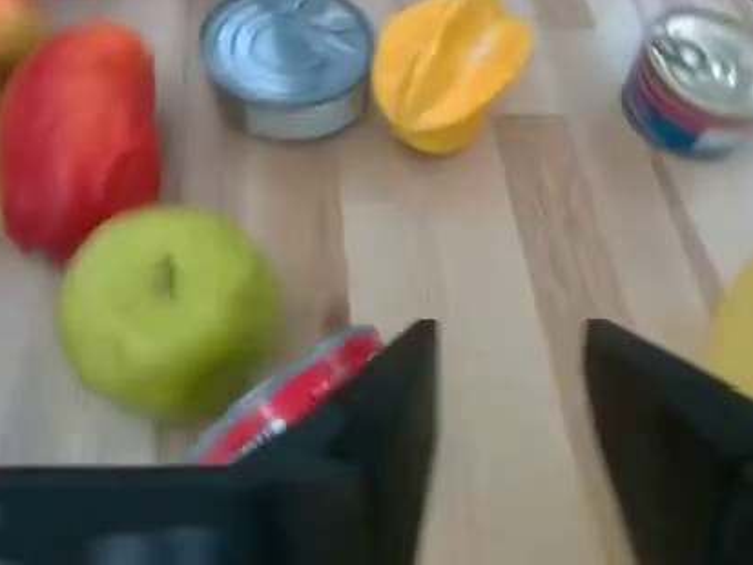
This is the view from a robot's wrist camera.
Prompt: From the camera's view, which side of the silver can at pixel (288, 57) should I push, right or left, to slide it away from the starfruit?
Response: right

Prompt: If each object's y is its pixel distance from the top edge of the image, which is farther from zero, the starfruit or the red can at pixel (288, 387)?
Response: the red can

Prompt: If the starfruit gets picked up only if it is not farther from the camera than the red can at pixel (288, 387), does the starfruit get picked up?
Response: no

Prompt: Suppose the picture is spun 180°: on which side of the silver can at pixel (288, 57) does the starfruit land, left or right?
Response: left

Prompt: With one ping from a sonar on the camera, would it pick up the echo off the red can at pixel (288, 387) before the one off the starfruit?
Response: yes

Prompt: Measuring distance in pixels from the image's bottom edge, which of the red can at pixel (288, 387) or the starfruit is closer?
Response: the red can

